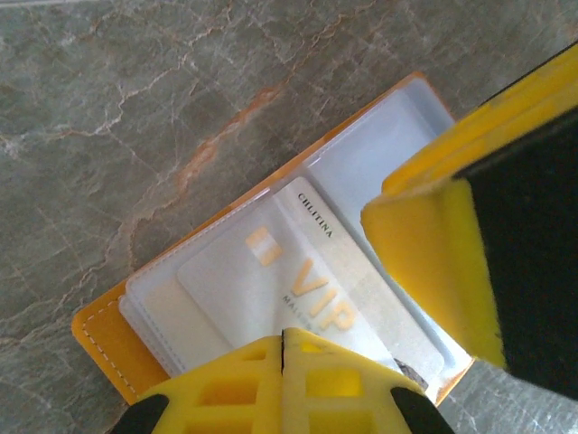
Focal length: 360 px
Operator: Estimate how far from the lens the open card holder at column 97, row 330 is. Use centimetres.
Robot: The depth is 10.1 centimetres.
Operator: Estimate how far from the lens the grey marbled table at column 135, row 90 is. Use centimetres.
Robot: The depth is 12.0 centimetres.
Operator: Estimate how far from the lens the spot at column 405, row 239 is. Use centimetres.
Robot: The depth is 6.9 centimetres.
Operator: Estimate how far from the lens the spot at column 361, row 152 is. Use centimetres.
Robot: The depth is 13.3 centimetres.
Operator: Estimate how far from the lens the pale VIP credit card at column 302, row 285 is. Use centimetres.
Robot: The depth is 11.4 centimetres.
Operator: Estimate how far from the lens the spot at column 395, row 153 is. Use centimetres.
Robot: The depth is 13.7 centimetres.
